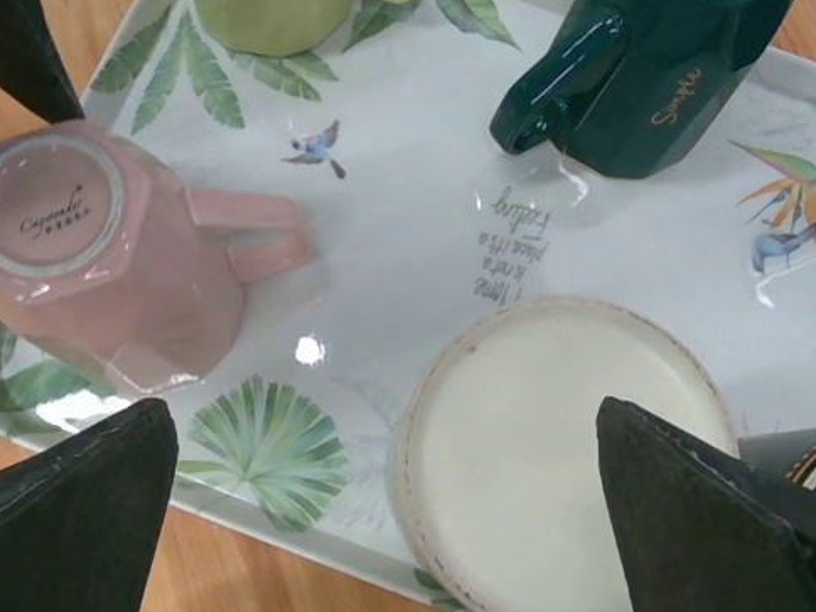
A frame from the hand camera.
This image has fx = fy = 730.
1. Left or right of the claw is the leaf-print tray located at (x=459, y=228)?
right
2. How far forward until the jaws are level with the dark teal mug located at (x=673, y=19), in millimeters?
around 175 millimeters
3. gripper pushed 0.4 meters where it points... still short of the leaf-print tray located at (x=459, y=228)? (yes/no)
no
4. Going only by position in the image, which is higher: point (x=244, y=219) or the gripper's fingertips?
point (x=244, y=219)
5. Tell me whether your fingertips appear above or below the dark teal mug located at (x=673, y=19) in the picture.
below
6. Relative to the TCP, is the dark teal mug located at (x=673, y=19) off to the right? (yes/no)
yes
